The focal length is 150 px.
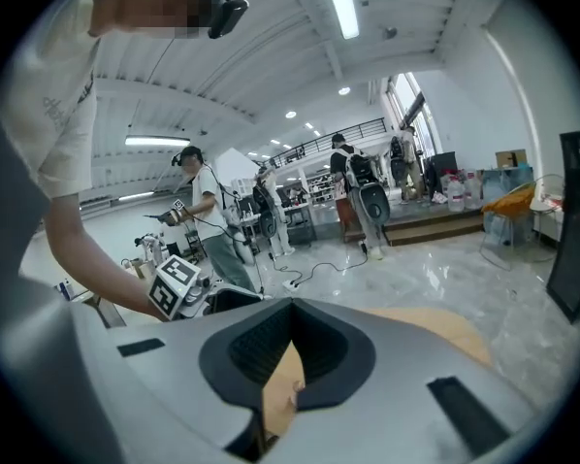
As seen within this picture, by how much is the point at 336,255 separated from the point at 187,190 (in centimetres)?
530.1

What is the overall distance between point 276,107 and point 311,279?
315.6 centimetres

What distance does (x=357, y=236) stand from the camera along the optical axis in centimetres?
229.4

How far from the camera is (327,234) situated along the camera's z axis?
2.869 m

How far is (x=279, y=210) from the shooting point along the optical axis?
8.421 ft

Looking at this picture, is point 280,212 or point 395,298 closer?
point 395,298

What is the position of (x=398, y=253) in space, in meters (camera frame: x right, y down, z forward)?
(1.340, 0.291, 1.563)

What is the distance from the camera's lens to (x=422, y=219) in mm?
1735

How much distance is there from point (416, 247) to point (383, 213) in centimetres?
71.8

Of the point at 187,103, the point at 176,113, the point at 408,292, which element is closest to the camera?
the point at 408,292

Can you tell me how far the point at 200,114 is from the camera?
1902mm

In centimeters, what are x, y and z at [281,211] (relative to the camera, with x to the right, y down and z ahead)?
(-14.9, -37.6, 259.0)

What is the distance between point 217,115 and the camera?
74.76 inches

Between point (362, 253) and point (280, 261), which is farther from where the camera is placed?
point (280, 261)

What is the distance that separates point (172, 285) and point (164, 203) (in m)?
5.758

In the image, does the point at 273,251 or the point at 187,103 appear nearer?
the point at 187,103

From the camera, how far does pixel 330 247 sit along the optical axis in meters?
2.473

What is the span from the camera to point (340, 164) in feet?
5.554

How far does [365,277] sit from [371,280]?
90mm

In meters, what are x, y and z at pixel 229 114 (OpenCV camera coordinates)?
(-1.110, -2.110, 2.040)

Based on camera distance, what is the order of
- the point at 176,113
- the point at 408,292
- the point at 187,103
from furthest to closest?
the point at 176,113
the point at 187,103
the point at 408,292

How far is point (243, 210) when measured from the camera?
11.981 feet

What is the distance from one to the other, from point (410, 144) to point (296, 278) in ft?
10.440
